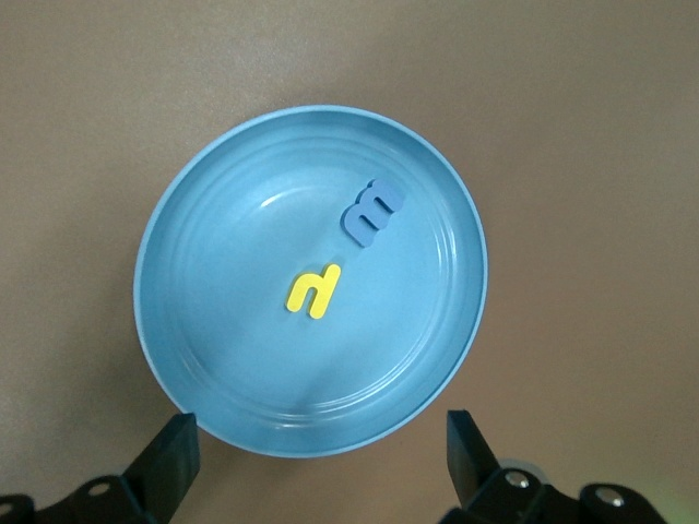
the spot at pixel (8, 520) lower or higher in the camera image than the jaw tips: lower
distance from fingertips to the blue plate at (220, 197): 12.5 cm
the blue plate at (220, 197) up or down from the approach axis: up
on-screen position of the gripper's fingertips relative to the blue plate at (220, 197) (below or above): below
